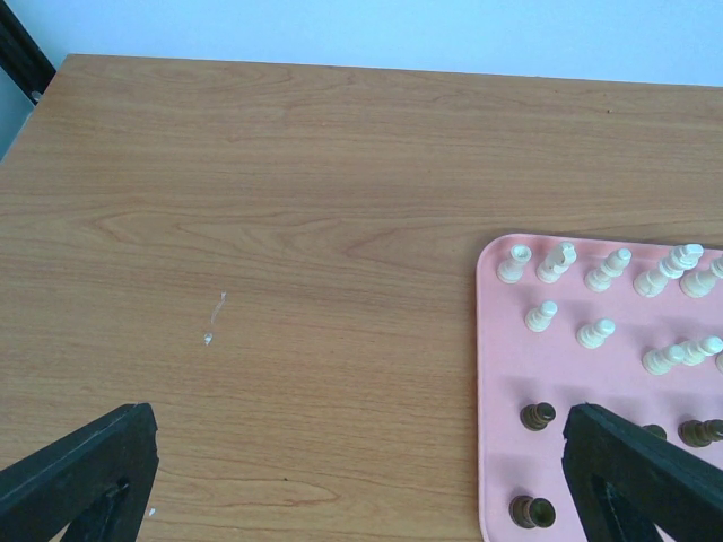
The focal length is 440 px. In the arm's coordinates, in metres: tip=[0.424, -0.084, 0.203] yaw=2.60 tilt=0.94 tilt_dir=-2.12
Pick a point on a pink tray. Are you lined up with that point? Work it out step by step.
Pink tray: pixel (525, 367)
Going straight down, the gripper lands at: (360, 486)
Error right in the image ≈ 0.109 m
Error up in the image ≈ 0.069 m
Image right, in the arm's axes = (cos(yaw), sin(yaw)) = (cos(2.60), sin(2.60)) = (-0.857, 0.516)
Image up, in the arm's axes = (-sin(yaw), cos(yaw)) = (-0.516, -0.857)
Move = error right × image right + error up × image up = 0.109 × (-0.857, 0.516) + 0.069 × (-0.516, -0.857) = (-0.129, -0.003) m
Target = tip + move = (0.424, -0.084) + (-0.129, -0.003) = (0.295, -0.087) m
Length of the move = √((-0.129)² + (-0.003)²) = 0.129 m
Lined up (within 0.02 m)? 0.129 ≥ 0.02, so no
